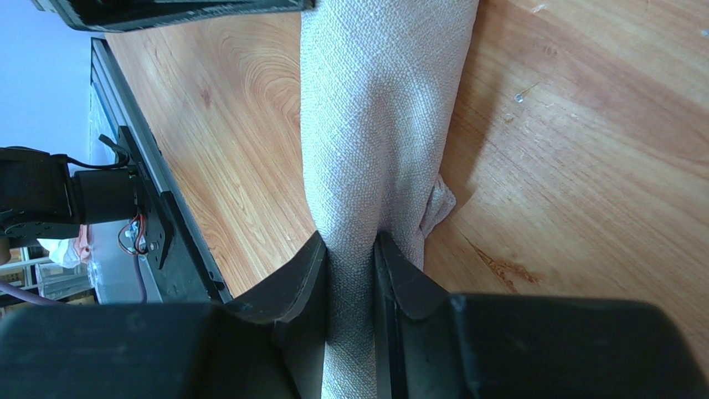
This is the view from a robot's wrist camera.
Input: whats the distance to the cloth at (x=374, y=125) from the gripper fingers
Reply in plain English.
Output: 5.1 cm from the fingertips.
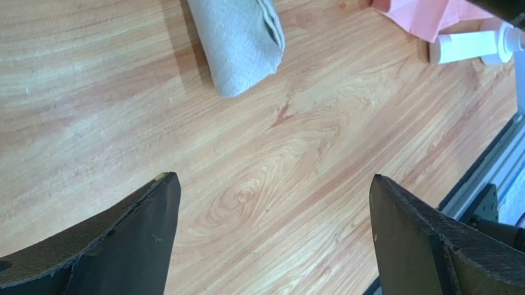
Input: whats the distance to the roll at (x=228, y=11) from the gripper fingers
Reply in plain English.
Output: 12.9 cm from the fingertips.
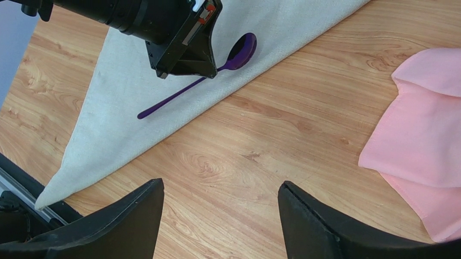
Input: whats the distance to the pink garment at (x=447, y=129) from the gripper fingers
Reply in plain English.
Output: 26.4 cm from the fingertips.
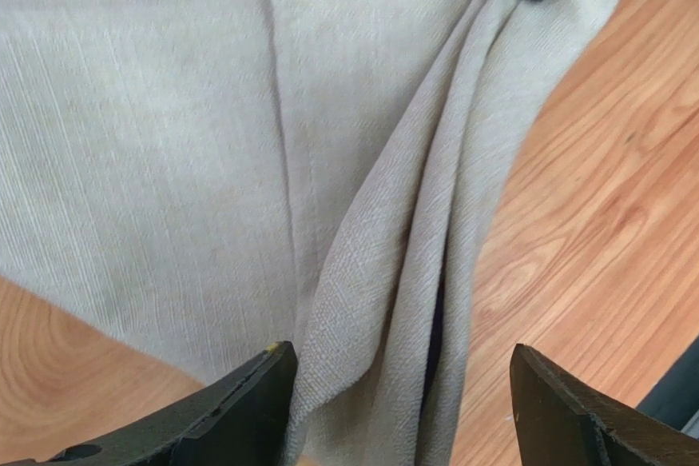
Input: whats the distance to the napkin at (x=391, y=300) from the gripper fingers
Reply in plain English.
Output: 1.7 cm from the fingertips.
